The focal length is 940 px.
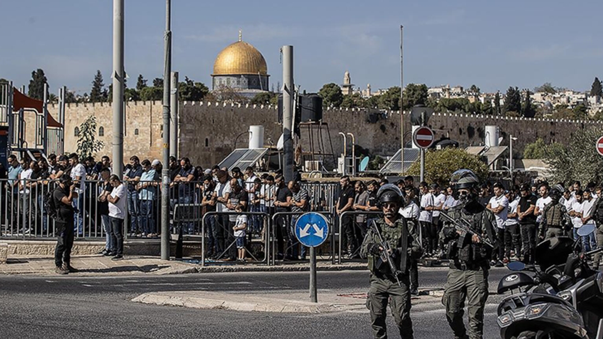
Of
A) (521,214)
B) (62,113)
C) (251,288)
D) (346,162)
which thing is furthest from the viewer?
(346,162)

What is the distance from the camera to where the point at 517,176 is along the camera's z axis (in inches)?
2176

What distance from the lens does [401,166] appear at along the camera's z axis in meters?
44.2

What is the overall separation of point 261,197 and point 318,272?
2.23 metres

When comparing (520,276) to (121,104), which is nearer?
(520,276)

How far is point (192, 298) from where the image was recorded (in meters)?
12.7

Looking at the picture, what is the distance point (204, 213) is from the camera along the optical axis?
19000 mm

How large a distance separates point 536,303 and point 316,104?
11.6 meters

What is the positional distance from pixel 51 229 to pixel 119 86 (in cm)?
312

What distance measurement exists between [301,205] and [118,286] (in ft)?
17.2

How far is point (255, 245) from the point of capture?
18766 mm

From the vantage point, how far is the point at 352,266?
18906mm

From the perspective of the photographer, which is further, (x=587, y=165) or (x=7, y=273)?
(x=587, y=165)

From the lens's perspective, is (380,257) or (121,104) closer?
(380,257)

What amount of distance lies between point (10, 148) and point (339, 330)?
14699 millimetres

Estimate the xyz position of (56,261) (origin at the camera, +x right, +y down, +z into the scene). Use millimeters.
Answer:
(-4228, 1588, 16203)

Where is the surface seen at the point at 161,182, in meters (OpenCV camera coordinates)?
(-2.81, 0.27, 18.84)

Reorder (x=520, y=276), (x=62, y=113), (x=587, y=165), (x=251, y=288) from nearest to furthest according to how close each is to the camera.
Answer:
(x=520, y=276)
(x=251, y=288)
(x=62, y=113)
(x=587, y=165)

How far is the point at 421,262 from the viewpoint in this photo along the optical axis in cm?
1942

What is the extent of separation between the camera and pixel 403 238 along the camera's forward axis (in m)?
8.65

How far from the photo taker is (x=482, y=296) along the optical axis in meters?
8.83

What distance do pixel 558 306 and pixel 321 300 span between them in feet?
21.2

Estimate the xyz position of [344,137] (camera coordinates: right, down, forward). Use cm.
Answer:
(351, -259, 7650)
